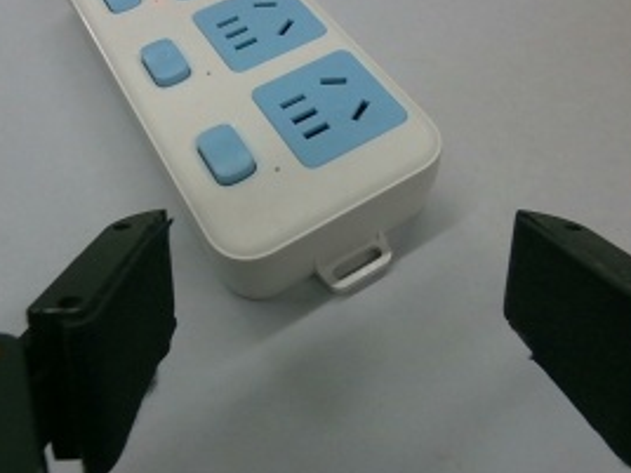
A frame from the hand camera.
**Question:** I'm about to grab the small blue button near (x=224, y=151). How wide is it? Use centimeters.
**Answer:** About 1.2 cm

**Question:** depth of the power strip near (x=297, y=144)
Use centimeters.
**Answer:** About 14.3 cm

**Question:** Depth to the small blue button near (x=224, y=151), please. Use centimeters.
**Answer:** About 14.1 cm

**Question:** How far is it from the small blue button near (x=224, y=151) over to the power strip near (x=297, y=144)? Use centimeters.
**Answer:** About 2.0 cm

